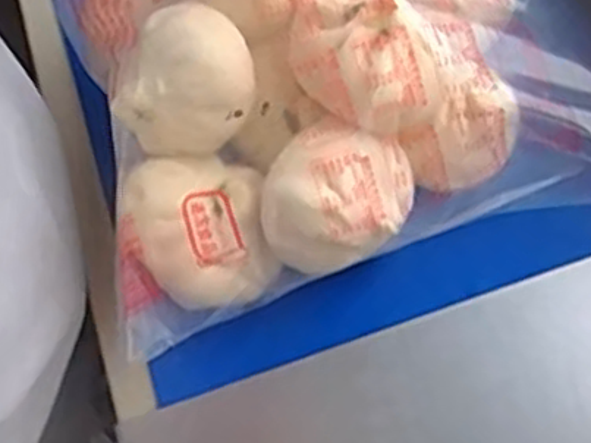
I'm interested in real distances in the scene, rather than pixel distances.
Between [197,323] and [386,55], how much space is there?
14.5cm

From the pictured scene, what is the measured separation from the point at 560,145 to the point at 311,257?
12.3 centimetres

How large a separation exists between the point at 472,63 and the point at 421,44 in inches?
0.97

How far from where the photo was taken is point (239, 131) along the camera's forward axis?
0.44 m

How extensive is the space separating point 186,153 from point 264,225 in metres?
0.06

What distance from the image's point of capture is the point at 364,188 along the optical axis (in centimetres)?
40.1

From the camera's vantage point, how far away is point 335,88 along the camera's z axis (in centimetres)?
40.4

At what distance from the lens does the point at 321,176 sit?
1.305 feet

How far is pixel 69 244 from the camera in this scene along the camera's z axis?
1.424 feet

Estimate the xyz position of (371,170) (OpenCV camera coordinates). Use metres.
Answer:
(0.034, -0.022, 0.403)

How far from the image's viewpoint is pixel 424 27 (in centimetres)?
40.4

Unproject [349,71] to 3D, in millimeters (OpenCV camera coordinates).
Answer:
(24, -65, 398)

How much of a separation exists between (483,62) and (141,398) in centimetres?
22.3

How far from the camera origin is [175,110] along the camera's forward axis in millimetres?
409

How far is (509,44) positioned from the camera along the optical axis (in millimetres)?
420

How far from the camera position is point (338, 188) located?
1.308ft

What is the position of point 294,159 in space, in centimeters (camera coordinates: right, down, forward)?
(0.0, -2.7, 39.9)

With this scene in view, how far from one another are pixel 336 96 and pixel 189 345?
0.465ft
